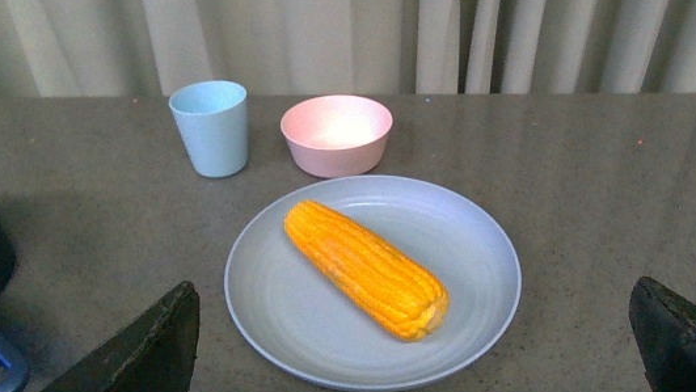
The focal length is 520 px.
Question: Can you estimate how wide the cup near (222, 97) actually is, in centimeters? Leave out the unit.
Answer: 6.4

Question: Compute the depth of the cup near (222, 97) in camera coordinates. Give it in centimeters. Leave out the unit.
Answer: 55.6

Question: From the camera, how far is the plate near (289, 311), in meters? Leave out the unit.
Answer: 0.384

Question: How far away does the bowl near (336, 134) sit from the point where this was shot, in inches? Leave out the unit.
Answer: 23.8

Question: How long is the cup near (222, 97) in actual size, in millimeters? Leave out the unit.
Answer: 103

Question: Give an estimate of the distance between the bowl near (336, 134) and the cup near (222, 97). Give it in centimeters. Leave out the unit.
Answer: 13.3

